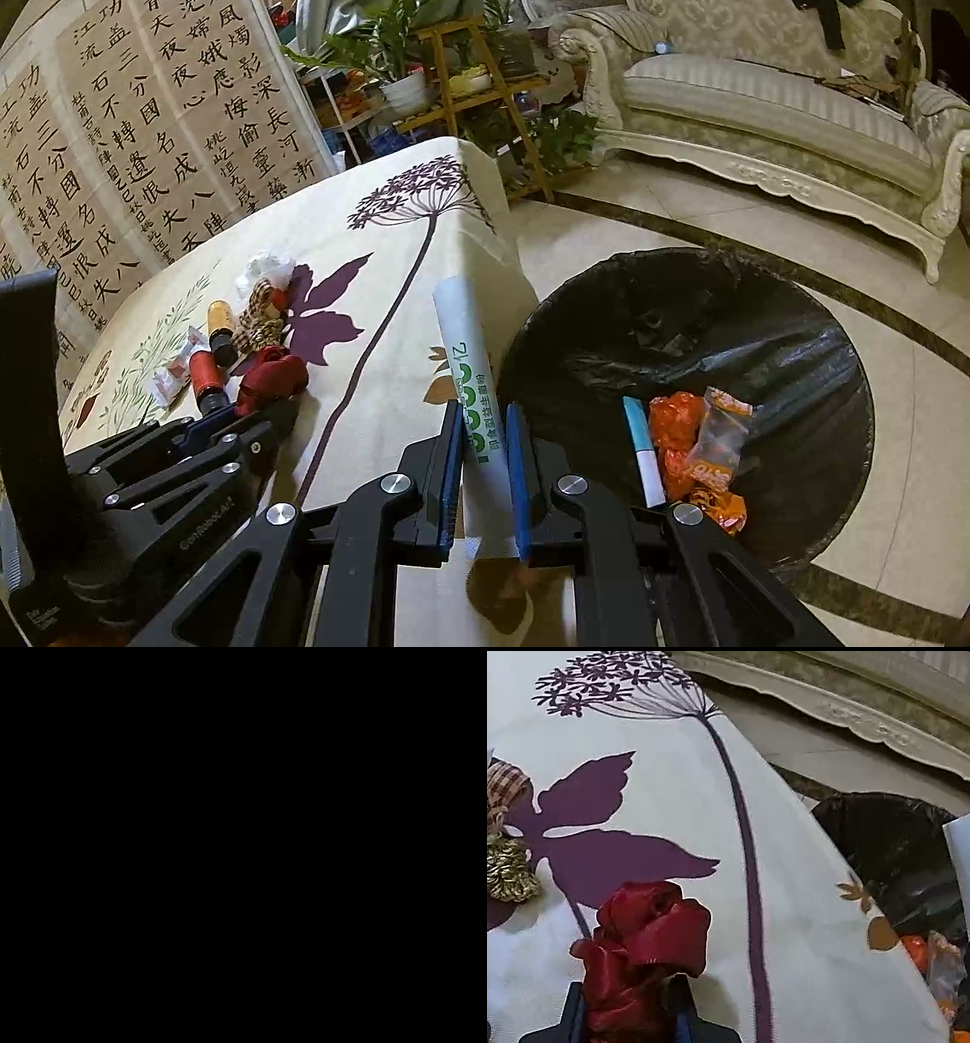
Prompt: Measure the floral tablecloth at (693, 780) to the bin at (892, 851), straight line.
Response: 262 mm

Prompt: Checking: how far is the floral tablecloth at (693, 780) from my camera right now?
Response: 201 mm

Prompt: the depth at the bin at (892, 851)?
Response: 395 mm

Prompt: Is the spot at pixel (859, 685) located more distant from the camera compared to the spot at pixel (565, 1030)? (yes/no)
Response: yes

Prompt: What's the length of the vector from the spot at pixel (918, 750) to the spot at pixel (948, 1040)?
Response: 1501 mm

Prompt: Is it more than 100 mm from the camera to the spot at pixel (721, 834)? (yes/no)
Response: yes

